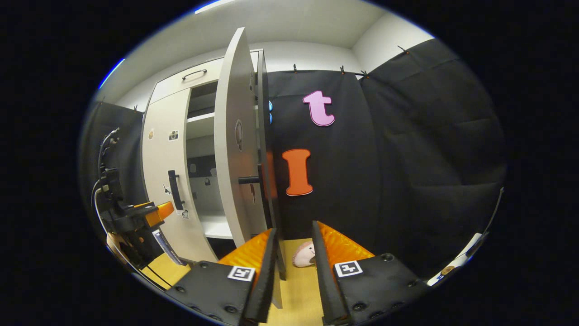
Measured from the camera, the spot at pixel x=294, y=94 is 0.882 m away.
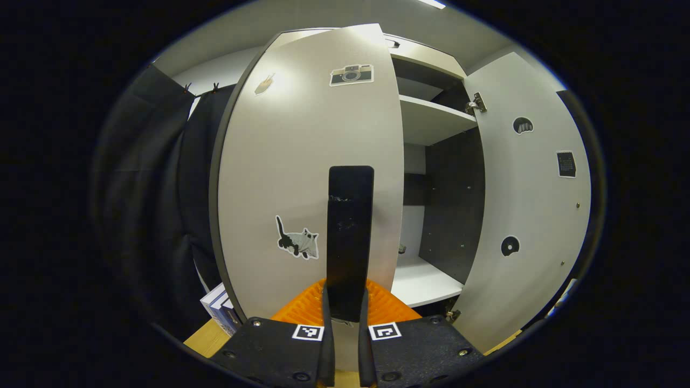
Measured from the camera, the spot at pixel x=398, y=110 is 0.147 m away.
